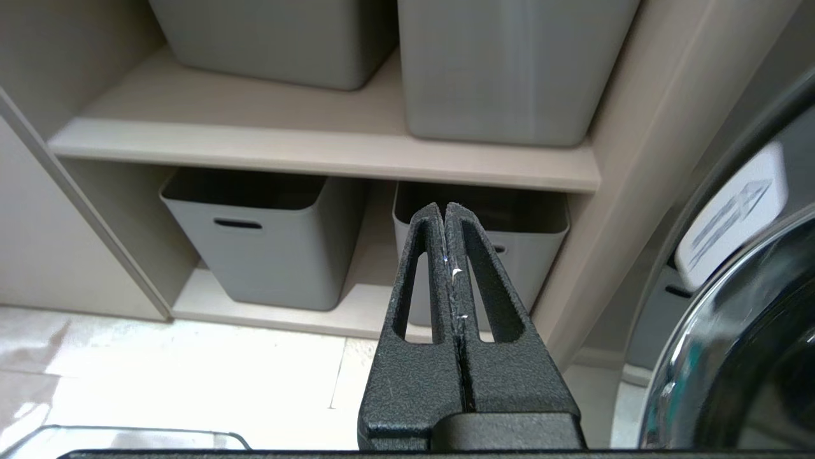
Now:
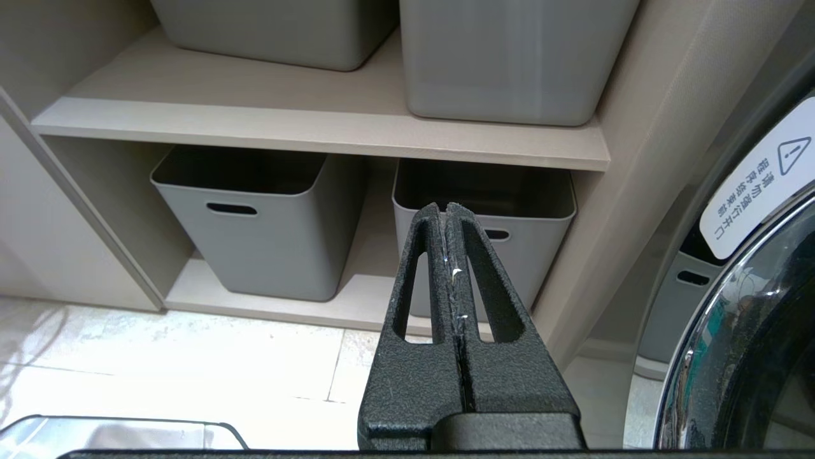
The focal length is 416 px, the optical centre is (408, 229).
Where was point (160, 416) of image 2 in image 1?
[168, 424]
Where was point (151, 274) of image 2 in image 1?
[158, 284]
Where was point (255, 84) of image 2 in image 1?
[260, 104]
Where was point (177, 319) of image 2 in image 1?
[184, 327]
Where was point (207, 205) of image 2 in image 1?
[214, 220]
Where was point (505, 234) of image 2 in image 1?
[502, 249]
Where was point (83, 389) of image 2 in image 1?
[93, 397]
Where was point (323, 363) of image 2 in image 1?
[325, 371]
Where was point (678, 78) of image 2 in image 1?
[661, 109]
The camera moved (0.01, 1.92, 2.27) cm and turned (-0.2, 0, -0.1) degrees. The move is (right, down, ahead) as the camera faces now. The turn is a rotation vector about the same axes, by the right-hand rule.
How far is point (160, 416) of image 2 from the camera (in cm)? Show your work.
Same point in image 1: (168, 424)
Lens distortion: small
Without the rotation = (168, 424) rotated by (0.2, 0, 0.1) degrees = (168, 422)
Disparity in x = 168 - 160 = 8 px, too small to triangulate
Depth ~ 71.2 cm
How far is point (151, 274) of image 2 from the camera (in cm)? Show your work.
Same point in image 1: (158, 284)
Lens distortion: small
Without the rotation = (158, 284) rotated by (0.2, 0, 0.1) degrees = (158, 282)
Disparity in y = 282 - 274 = 8 px, too small to triangulate
Depth ~ 77.6 cm
